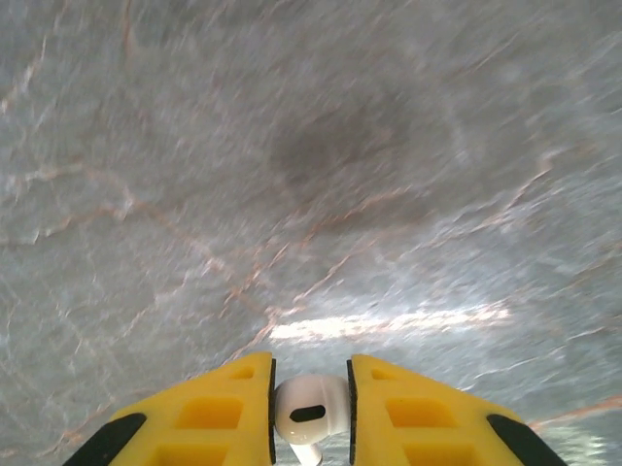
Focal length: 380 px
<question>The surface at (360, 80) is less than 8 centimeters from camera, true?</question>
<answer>no</answer>
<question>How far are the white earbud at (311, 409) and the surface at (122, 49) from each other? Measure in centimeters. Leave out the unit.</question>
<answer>12.1</answer>
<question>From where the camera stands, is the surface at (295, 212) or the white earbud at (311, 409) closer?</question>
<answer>white earbud at (311, 409)</answer>
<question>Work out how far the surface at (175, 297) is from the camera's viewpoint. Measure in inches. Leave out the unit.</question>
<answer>5.8</answer>
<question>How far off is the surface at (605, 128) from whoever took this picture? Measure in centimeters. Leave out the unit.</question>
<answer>11.1</answer>
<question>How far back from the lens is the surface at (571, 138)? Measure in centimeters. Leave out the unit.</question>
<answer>11.3</answer>
